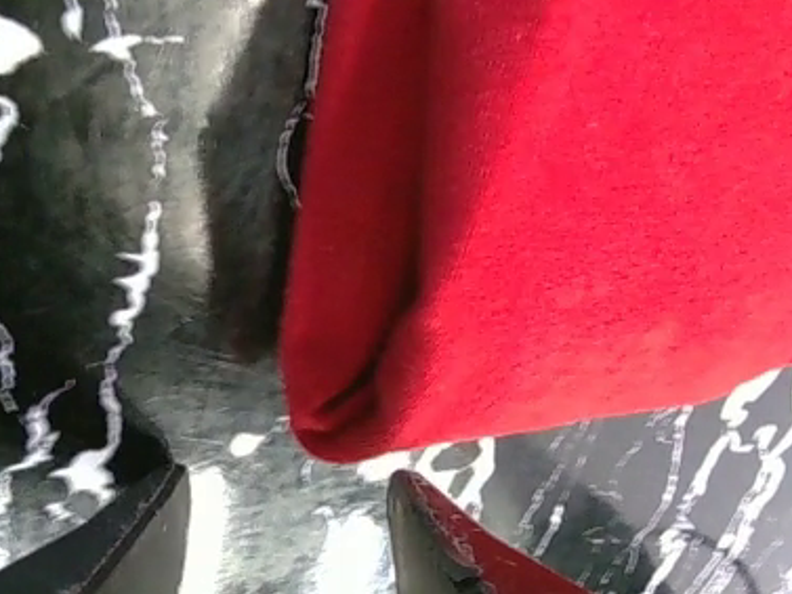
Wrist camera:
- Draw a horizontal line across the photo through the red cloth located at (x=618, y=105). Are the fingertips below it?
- yes
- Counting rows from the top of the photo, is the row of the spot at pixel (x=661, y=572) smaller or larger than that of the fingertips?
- larger
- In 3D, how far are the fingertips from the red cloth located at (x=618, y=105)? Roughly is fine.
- roughly 0.09 metres
